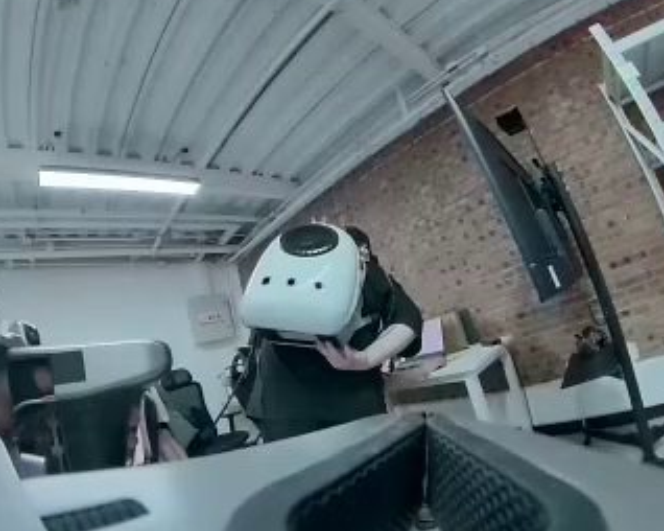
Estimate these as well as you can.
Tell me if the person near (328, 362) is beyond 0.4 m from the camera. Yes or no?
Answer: Yes
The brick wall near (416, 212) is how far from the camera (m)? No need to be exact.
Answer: It's 2.35 m away.
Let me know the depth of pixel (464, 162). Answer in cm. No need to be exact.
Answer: I'd say 203 cm.
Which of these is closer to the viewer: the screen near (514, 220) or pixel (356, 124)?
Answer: The screen near (514, 220), I think.
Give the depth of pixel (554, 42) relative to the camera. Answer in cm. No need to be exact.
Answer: The camera is 145 cm from pixel (554, 42).
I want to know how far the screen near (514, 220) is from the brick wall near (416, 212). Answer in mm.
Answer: They're about 1686 mm apart.
